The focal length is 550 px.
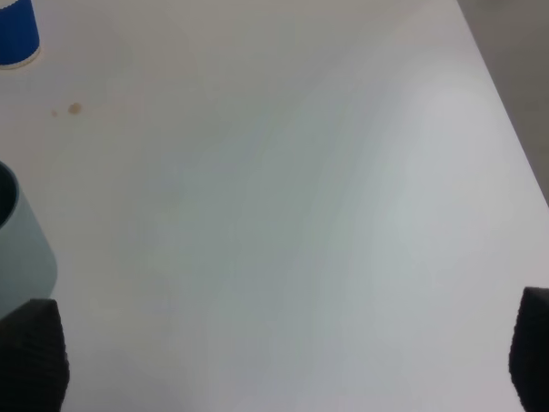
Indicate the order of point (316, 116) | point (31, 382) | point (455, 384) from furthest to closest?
point (316, 116) > point (455, 384) > point (31, 382)

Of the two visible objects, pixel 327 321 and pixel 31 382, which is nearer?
pixel 31 382

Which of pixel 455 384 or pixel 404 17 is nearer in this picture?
pixel 455 384

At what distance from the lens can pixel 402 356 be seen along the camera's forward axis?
0.365 meters

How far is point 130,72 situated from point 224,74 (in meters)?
0.089

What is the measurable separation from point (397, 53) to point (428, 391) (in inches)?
14.00

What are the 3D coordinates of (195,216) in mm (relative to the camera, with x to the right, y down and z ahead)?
(-61, 8, 424)

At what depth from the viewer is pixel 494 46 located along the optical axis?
2.746 feet

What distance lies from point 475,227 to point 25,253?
1.076 feet

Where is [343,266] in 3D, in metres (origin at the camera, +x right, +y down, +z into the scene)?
(0.051, 0.045, 0.406)

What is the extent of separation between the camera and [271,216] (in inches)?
16.90

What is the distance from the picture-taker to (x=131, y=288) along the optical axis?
0.382 m

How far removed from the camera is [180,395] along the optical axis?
1.113 ft

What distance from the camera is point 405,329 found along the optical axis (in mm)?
377

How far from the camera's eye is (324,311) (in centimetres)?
38.1

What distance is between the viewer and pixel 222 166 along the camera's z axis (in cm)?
45.7

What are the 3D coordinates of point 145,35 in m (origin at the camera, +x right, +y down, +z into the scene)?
(-0.130, -0.172, 0.559)

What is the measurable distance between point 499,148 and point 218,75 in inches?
10.57

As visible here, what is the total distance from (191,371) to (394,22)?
0.442 m

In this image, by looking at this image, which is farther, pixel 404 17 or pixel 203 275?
pixel 404 17

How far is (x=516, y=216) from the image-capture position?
447mm

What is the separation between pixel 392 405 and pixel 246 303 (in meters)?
0.115

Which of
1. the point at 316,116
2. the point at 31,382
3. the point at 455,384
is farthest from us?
the point at 316,116
